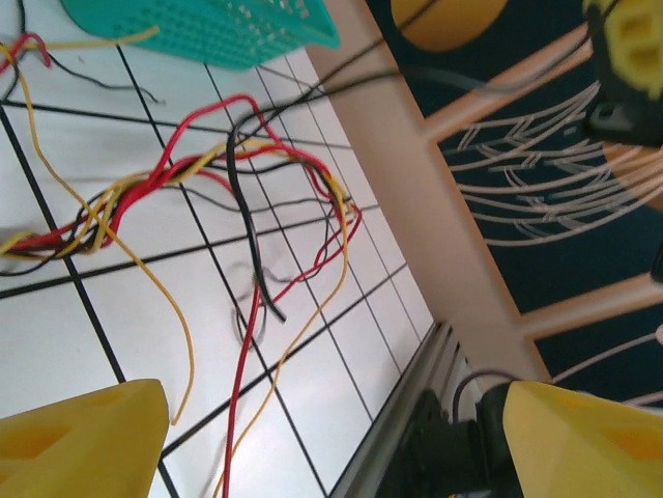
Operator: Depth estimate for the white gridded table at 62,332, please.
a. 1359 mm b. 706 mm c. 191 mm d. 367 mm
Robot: c
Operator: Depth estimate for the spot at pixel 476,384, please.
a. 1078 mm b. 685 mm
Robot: b
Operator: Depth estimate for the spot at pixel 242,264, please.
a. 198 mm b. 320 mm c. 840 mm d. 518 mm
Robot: b
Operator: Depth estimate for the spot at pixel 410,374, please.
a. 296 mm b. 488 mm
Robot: b
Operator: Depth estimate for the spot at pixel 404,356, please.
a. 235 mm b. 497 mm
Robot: b
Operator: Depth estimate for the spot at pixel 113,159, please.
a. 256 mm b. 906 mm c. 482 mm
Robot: a
